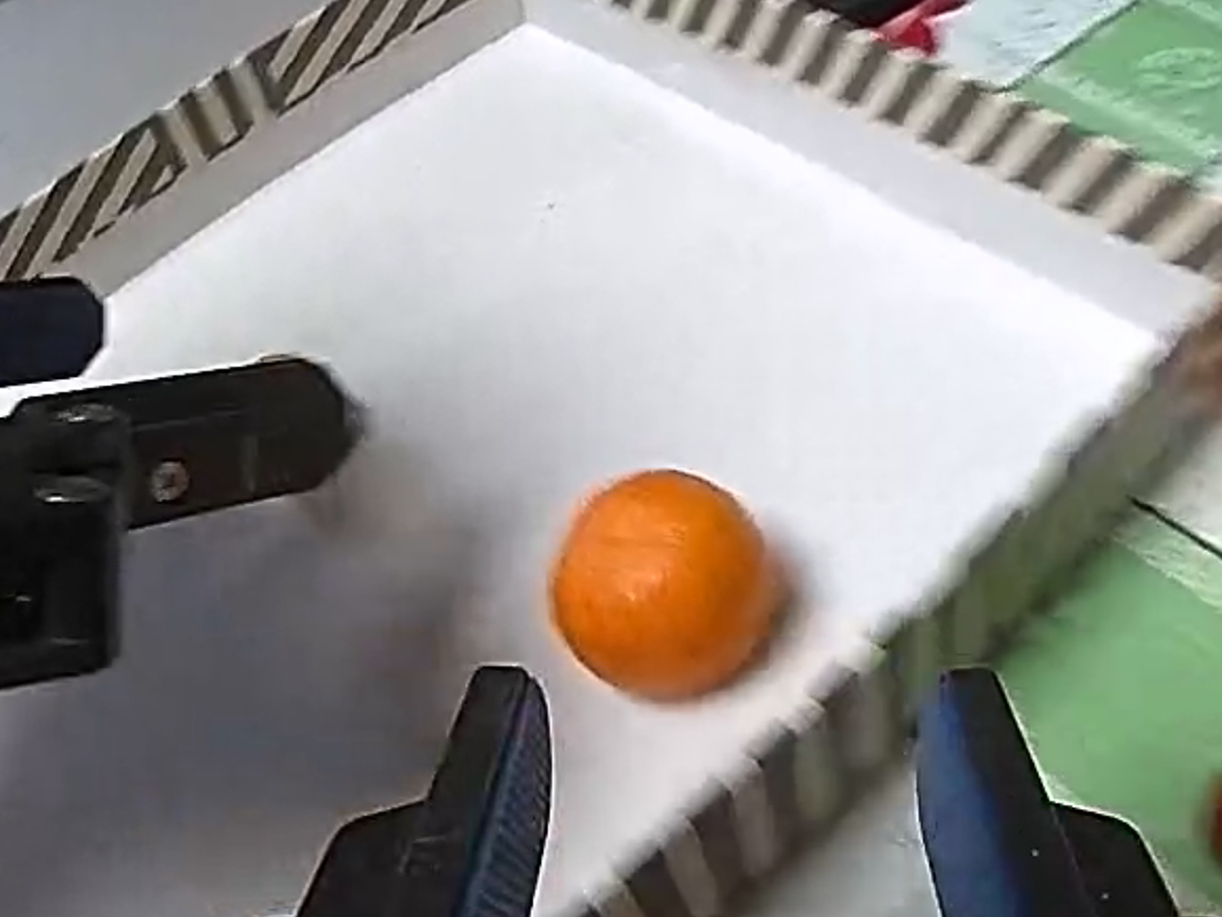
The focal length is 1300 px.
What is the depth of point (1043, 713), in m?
0.20
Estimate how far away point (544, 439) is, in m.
0.25
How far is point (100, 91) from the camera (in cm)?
218.7
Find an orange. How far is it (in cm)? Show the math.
Pixel: (660, 580)
Edge pixels: (583, 505), (743, 665)
Apparent size = sqrt((743 - 583)^2 + (665 - 505)^2) = 226 px
Actual size: about 3.4 cm
Depth = focal length * actual size / apparent size = 1300 * 3.4 / 226 = 19.6 cm
